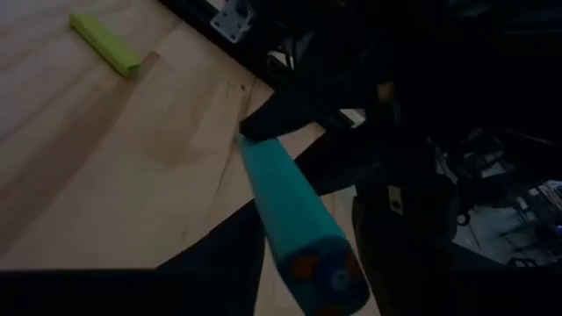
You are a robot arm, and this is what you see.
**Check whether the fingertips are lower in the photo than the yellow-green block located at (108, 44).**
Yes.

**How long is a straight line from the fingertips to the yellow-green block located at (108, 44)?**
11.9 in.

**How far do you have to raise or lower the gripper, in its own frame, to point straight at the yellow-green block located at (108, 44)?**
Up: 2.7 in.

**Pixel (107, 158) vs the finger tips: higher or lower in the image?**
Higher.

